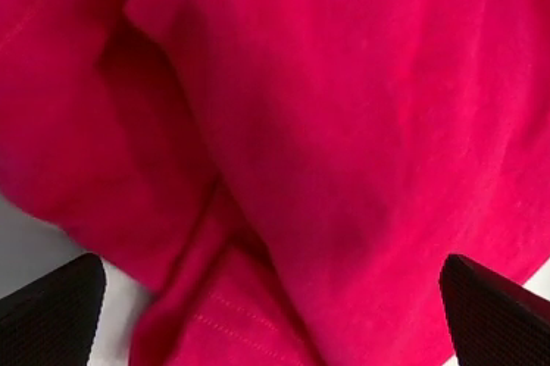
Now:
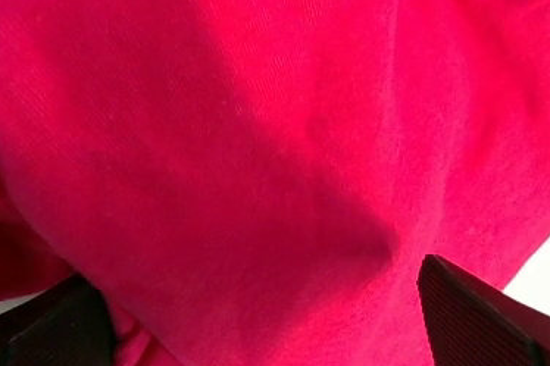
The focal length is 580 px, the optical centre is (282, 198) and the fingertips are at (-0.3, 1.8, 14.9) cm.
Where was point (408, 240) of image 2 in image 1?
[472, 196]
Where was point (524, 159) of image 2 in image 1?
out of view
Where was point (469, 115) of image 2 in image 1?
[531, 90]
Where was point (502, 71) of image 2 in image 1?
out of view
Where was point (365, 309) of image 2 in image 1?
[431, 256]
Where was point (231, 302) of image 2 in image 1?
[332, 217]
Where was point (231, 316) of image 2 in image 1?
[330, 232]
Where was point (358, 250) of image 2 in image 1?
[433, 193]
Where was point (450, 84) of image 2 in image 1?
[518, 58]
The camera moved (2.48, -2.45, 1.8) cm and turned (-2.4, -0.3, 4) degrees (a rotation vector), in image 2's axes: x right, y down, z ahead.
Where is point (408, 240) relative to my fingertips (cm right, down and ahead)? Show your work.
Same point in image 1: (472, 196)
Lens distortion: small
Corrected for the turn = (472, 196) rotated by (2.4, 0.3, -4) degrees = (474, 158)
Parallax in y = 158 - 240 = -82 px
Pixels from centre = 158 - 198 = -40 px
Depth = (focal length × move down - pixels from centre × move ahead) / parallax = (580 × (-2.45) - (-40) × 1.8) / (-82) = (-1421 - (-72)) / (-82) = -1349 / (-82) = 16.5 cm
Right of the camera = (x - centre x) × depth / focal length = (408 - 282) × 16.5 / 580 = 3.6 cm
Down from the camera = (y - centre y) × depth / focal length = (240 - 198) × 16.5 / 580 = 1.2 cm
From the fingertips = (right, down, depth) - fingertips = (3.6, 1.2, 16.5) - (-0.3, 1.8, 14.9) = (3.9, -0.6, 1.6) cm
If I closed now, would that point be between the fingertips? maybe
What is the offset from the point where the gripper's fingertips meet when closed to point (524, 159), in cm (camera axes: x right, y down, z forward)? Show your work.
Same point in image 1: out of view, so can't triangulate
Depth ≈ 18.9 cm
Right of the camera = (x - centre x) × depth / focal length = (524 - 282) × 18.9 / 580 = 7.9 cm
Down from the camera = (y - centre y) × depth / focal length = (159 - 198) × 18.9 / 580 = -1.3 cm
From the fingertips = (right, down, depth) - fingertips = (7.9, -1.3, 18.9) - (-0.3, 1.8, 14.9) = (8.2, -3.1, 4.0) cm
If I closed now, would that point be between the fingertips? no
